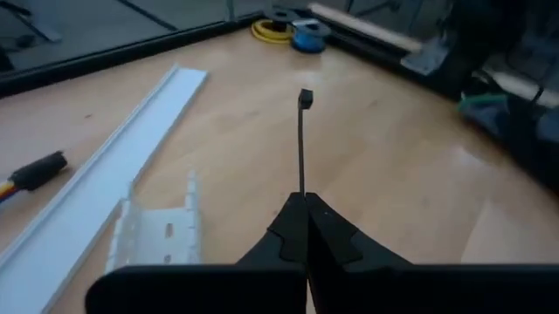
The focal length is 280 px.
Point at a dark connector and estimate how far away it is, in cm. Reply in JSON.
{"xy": [39, 170], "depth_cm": 23.8}
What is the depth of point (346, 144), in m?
0.334
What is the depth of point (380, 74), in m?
0.469
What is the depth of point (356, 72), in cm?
46.2
